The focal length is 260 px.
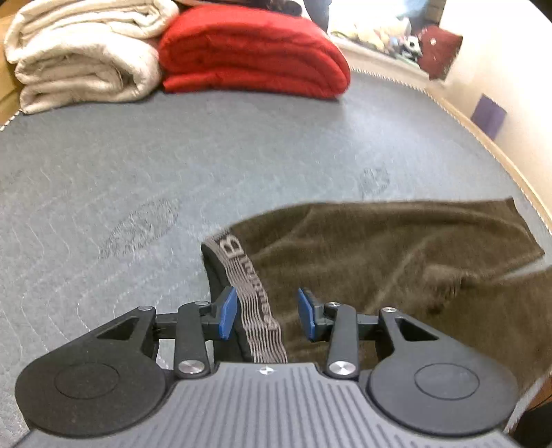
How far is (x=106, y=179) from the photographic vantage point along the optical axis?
1.320 ft

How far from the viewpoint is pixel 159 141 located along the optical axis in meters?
0.495

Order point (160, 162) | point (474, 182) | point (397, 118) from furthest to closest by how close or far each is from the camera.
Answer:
point (397, 118) > point (474, 182) > point (160, 162)

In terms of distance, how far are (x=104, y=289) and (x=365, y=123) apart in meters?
0.787

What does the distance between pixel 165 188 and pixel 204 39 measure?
1.567 feet

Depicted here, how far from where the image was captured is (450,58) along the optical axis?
1.009m

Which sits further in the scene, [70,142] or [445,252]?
[70,142]

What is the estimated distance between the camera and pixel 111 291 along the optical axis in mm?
283

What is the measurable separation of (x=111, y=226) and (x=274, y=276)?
0.872 feet

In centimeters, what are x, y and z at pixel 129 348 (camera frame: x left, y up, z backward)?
(4.3, -3.5, -6.4)

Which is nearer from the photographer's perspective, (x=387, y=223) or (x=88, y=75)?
(x=387, y=223)

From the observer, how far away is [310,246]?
0.309m

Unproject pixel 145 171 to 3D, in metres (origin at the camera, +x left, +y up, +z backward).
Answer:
(0.235, 0.117, -0.429)

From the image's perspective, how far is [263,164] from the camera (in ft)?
1.612

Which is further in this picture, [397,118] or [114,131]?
[397,118]

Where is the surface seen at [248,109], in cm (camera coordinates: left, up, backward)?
(6.5, 33.7, -64.2)

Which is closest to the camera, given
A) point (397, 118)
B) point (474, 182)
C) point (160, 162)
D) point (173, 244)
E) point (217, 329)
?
point (217, 329)

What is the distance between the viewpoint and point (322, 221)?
0.332 meters

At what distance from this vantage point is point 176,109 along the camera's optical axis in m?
0.599

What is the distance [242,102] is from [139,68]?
12.54 inches

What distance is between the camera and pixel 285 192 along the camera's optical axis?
451mm

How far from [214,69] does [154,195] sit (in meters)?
0.497

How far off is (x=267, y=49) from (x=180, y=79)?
0.891ft
